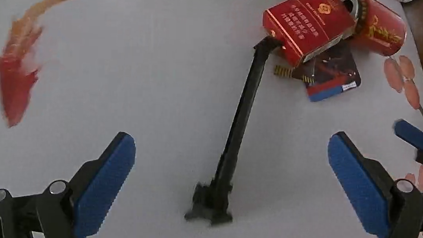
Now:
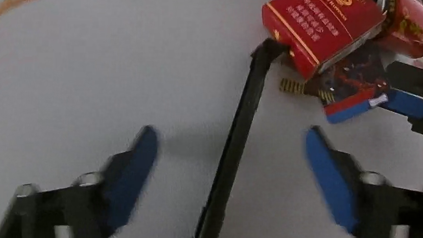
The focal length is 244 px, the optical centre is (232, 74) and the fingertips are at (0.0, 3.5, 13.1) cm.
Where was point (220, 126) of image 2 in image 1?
[232, 99]
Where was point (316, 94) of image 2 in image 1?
[300, 78]
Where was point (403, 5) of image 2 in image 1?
[373, 14]
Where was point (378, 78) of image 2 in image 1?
[350, 68]
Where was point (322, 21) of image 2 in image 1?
[306, 25]
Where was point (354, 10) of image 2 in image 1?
[331, 17]
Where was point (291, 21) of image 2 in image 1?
[284, 24]
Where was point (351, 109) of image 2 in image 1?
[327, 91]
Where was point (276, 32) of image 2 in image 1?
[273, 31]
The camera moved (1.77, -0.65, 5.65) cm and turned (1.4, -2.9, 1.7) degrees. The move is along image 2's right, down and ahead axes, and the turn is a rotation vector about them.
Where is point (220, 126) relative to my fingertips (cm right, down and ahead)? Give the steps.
In image 1: (232, 99)
Lens distortion: small
With the camera's turn undone = (232, 99) rotated by (-1.4, 2.9, -1.7) degrees = (245, 105)
Shift in x = 245 - 220 = 25 px
Pixels from centre = 245 - 232 = 13 px
Depth = (focal length * move right - pixels from centre * move ahead) / shift = (244 * 1.77 - 13 * 5.65) / 25 = (431.88 - 73.45) / 25 = 358.43 / 25 = 14.3 cm
Right of the camera = (x - centre x) * depth / focal length = (220 - 232) * 14.3 / 244 = -0.7 cm
Down from the camera = (y - centre y) * depth / focal length = (126 - 74) * 14.3 / 244 = 3.0 cm
From the fingertips = (right, down, depth) - fingertips = (-0.7, 3.0, 14.3) - (0.0, 3.5, 13.1) = (-0.7, -0.5, 1.2) cm
Would the fingertips close on that exact spot? maybe
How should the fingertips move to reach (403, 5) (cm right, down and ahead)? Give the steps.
In image 1: (373, 14)
Lens distortion: too large to triangulate
Estimated depth ~ 15.9 cm
Right of the camera ~ 14.3 cm
Down from the camera ~ -5.7 cm
From the fingertips = (right, down, depth) - fingertips = (14.3, -5.7, 15.9) - (0.0, 3.5, 13.1) = (14.3, -9.2, 2.8) cm
Would the fingertips close on that exact spot? no
